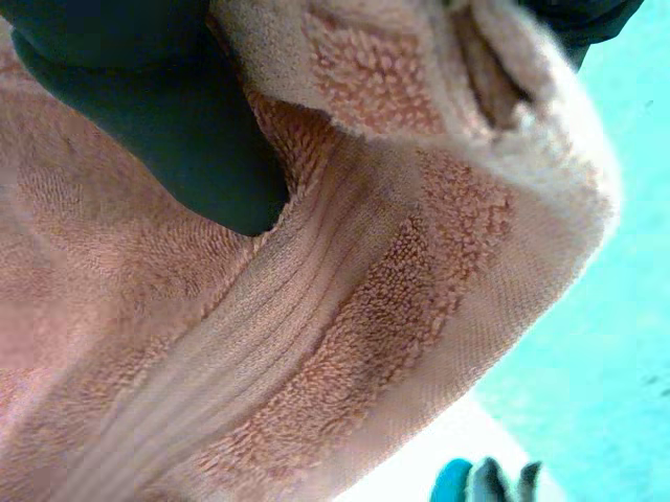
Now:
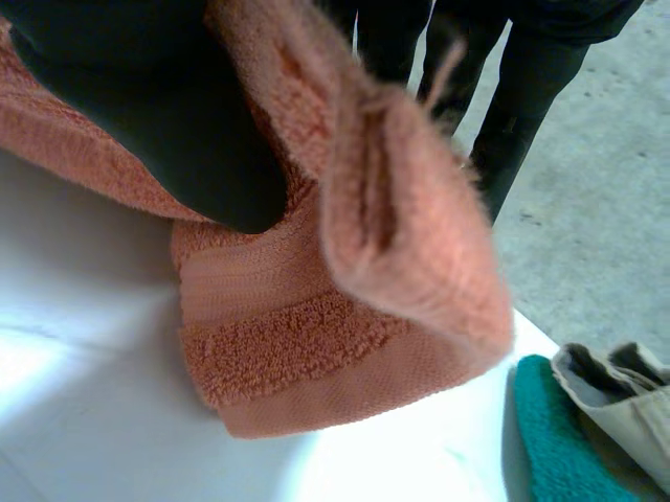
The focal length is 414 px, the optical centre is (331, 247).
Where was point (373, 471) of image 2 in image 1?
out of view
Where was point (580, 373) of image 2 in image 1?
[491, 487]
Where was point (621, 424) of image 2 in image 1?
out of view
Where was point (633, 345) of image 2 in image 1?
[537, 465]
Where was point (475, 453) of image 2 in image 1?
out of view
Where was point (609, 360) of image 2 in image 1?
[520, 475]
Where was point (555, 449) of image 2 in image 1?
out of view
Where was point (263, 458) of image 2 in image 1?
out of view
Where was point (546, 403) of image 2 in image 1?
out of view
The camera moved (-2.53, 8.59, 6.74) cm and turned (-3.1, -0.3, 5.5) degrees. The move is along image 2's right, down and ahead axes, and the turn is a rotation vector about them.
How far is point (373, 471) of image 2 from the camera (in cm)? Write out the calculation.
In image 1: out of view, so can't triangulate
Depth by eye ≈ 19.6 cm
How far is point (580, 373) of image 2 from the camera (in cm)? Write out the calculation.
In image 1: (491, 487)
Lens distortion: small
Without the rotation = (491, 487) rotated by (3.1, 0.3, -5.5) degrees = (510, 443)
Disparity in x = 510 - 580 = -70 px
Pixels from centre = 510 - 331 = 179 px
Depth = (focal length · move right - pixels from centre · move ahead) / disparity = (414 · (-2.53) - 179 · 6.74) / (-70) = (-1047.42 - 1206.46) / (-70) = -2253.88 / (-70) = 32.2 cm
